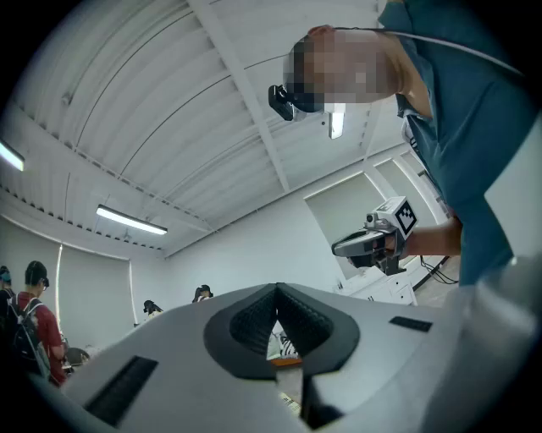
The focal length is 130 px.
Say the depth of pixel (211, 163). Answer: 5.0 feet
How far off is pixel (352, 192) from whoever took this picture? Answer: 7.2 feet
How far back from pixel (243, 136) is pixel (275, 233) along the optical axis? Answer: 3.1 feet
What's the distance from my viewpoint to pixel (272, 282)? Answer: 6.7 feet
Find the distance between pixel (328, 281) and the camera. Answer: 6.0 feet
